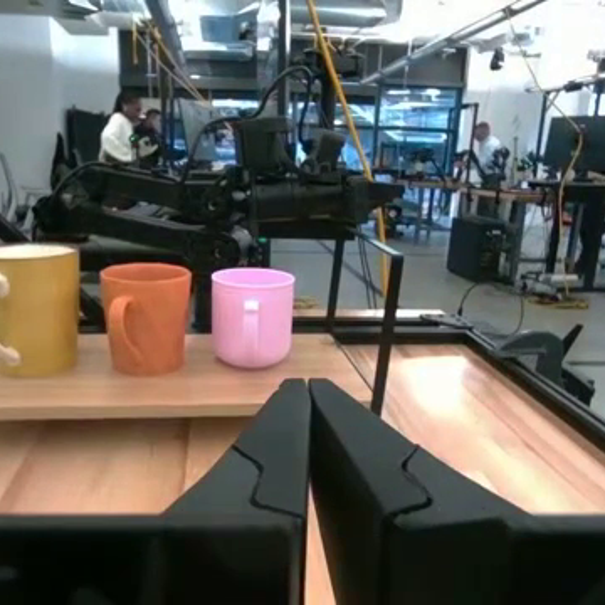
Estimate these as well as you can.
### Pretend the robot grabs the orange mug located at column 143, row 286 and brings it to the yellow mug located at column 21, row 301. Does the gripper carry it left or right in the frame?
Left

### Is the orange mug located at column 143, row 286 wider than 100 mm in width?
No

